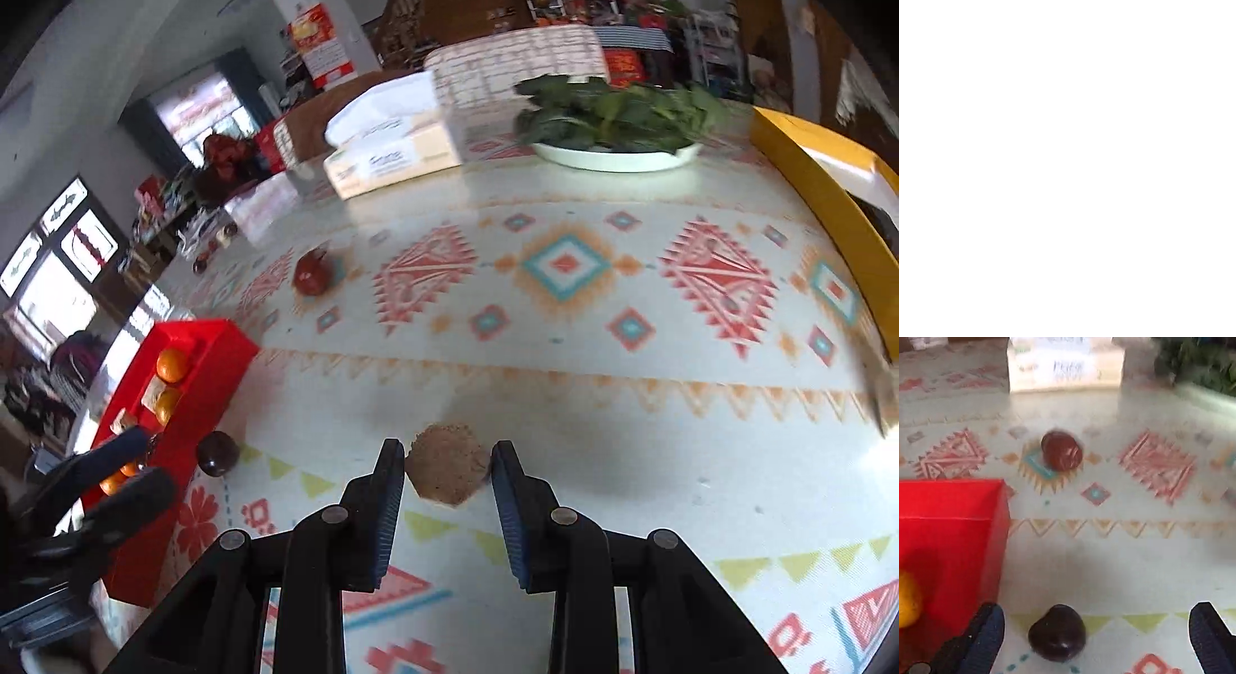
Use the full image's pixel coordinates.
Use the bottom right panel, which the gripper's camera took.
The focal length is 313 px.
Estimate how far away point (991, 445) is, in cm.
27.1
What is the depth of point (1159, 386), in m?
0.393
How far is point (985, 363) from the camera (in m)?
0.432
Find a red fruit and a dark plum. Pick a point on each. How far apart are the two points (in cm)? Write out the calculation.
Red fruit: pixel (1062, 450), depth ≈ 22.7 cm
Dark plum: pixel (1056, 633), depth ≈ 13.7 cm
Difference across the image ≈ 10.5 cm
Depth difference = 22.7 - 13.7 = 9.0 cm
Straight-line distance = √(difference across the image² + depth difference²) = √(10.5² + 9.0²) = 13.8 cm
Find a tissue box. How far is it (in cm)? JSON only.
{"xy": [1066, 359], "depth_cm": 32.6}
